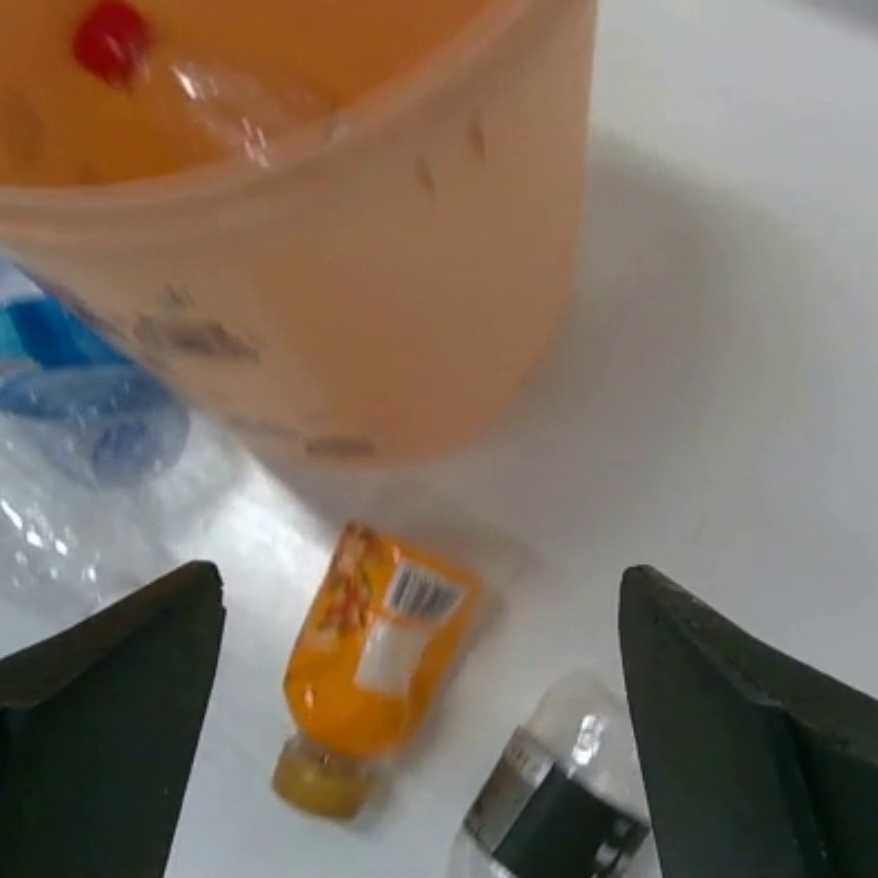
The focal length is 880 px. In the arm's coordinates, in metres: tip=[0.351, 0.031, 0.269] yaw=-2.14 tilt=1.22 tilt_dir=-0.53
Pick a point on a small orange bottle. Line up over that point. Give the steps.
Small orange bottle: at (372, 667)
Where the gripper would land: (500, 706)
Error right in the picture ≈ -0.046 m
Error up in the picture ≈ 0.011 m
Picture right, in the arm's axes = (cos(yaw), sin(yaw)) = (cos(-2.14), sin(-2.14)) = (-0.539, -0.842)
Picture up, in the arm's axes = (-sin(yaw), cos(yaw)) = (0.842, -0.539)
Move = error right × picture right + error up × picture up = -0.046 × (-0.539, -0.842) + 0.011 × (0.842, -0.539) = (0.034, 0.033) m
Goal = tip + move = (0.351, 0.031) + (0.034, 0.033) = (0.385, 0.064) m
Length of the move = √(0.034² + 0.033²) = 0.047 m
Lined up to begin with (within 0.02 m)? 0.047 ≥ 0.02, so no
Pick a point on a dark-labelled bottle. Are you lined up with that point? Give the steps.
Dark-labelled bottle: at (554, 834)
Where the gripper would land: (500, 706)
Error right in the picture ≈ 0.022 m
Error up in the picture ≈ -0.049 m
Picture right, in the arm's axes = (cos(yaw), sin(yaw)) = (cos(-2.14), sin(-2.14)) = (-0.539, -0.842)
Picture up, in the arm's axes = (-sin(yaw), cos(yaw)) = (0.842, -0.539)
Move = error right × picture right + error up × picture up = 0.022 × (-0.539, -0.842) + (-0.049) × (0.842, -0.539) = (-0.053, 0.008) m
Goal = tip + move = (0.351, 0.031) + (-0.053, 0.008) = (0.298, 0.039) m
Length of the move = √((-0.053)² + 0.008²) = 0.054 m
Lined up (within 0.02 m)? 0.054 ≥ 0.02, so no
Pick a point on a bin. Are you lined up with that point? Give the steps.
Bin: at (387, 278)
Where the gripper would land: (500, 706)
Error right in the picture ≈ -0.021 m
Error up in the picture ≈ 0.104 m
Picture right, in the arm's axes = (cos(yaw), sin(yaw)) = (cos(-2.14), sin(-2.14)) = (-0.539, -0.842)
Picture up, in the arm's axes = (-sin(yaw), cos(yaw)) = (0.842, -0.539)
Move = error right × picture right + error up × picture up = -0.021 × (-0.539, -0.842) + 0.104 × (0.842, -0.539) = (0.099, -0.038) m
Goal = tip + move = (0.351, 0.031) + (0.099, -0.038) = (0.450, -0.007) m
Length of the move = √(0.099² + (-0.038)²) = 0.106 m
Lined up (within 0.02 m)? 0.106 ≥ 0.02, so no
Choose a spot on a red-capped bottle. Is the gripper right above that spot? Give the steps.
Red-capped bottle: at (198, 90)
Where the gripper would land: (500, 706)
Error right in the picture ≈ -0.118 m
Error up in the picture ≈ 0.245 m
Picture right, in the arm's axes = (cos(yaw), sin(yaw)) = (cos(-2.14), sin(-2.14)) = (-0.539, -0.842)
Picture up, in the arm's axes = (-sin(yaw), cos(yaw)) = (0.842, -0.539)
Move = error right × picture right + error up × picture up = -0.118 × (-0.539, -0.842) + 0.245 × (0.842, -0.539) = (0.270, -0.033) m
Goal = tip + move = (0.351, 0.031) + (0.270, -0.033) = (0.621, -0.002) m
Length of the move = √(0.270² + (-0.033)²) = 0.272 m
Lined up (within 0.02 m)? 0.272 ≥ 0.02, so no
